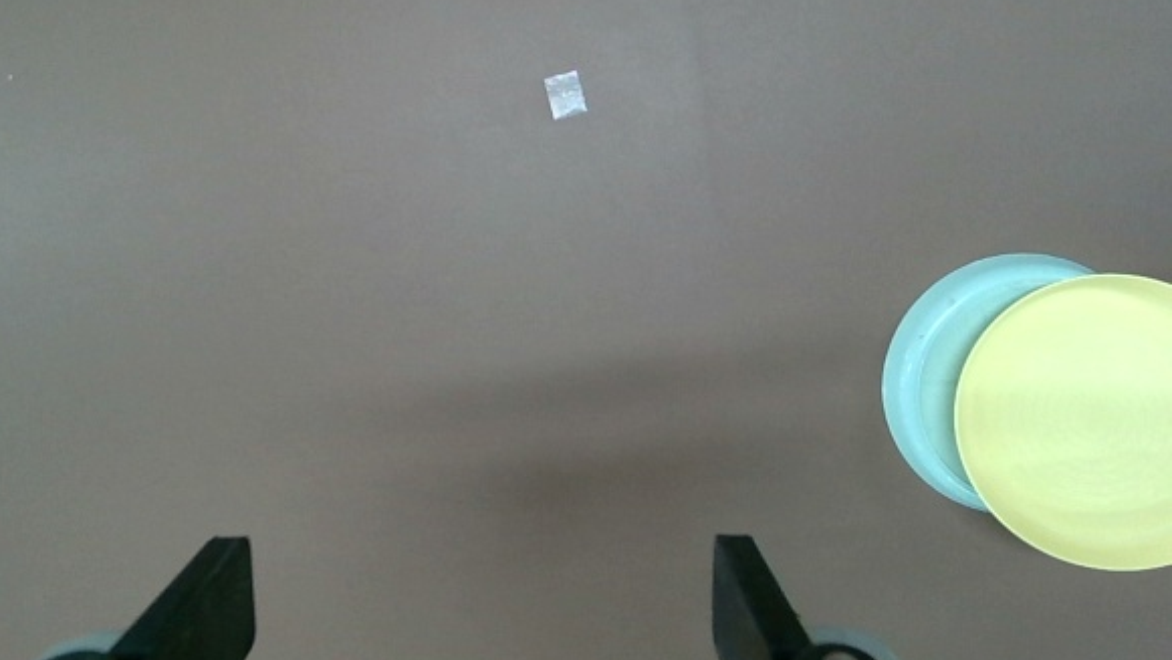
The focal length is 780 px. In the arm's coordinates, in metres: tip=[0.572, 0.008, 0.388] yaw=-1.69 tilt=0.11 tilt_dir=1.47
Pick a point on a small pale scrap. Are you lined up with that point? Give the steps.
Small pale scrap: pixel (565, 95)
Spot straight below the gripper: (579, 296)
Offset right in the picture ≈ -0.007 m
Offset up in the picture ≈ 0.140 m
Picture right, in the arm's axes = (cos(yaw), sin(yaw)) = (cos(-1.69), sin(-1.69)) = (-0.119, -0.993)
Picture up, in the arm's axes = (-sin(yaw), cos(yaw)) = (0.993, -0.119)
Move = offset right · picture right + offset up · picture up = -0.007 · (-0.119, -0.993) + 0.140 · (0.993, -0.119) = (0.140, -0.010) m
Goal = tip + move = (0.572, 0.008) + (0.140, -0.010) = (0.712, -0.002) m
Distance to move = √(0.140² + (-0.010)²) = 0.140 m
Lined up (within 0.02 m)? 0.140 ≥ 0.02, so no
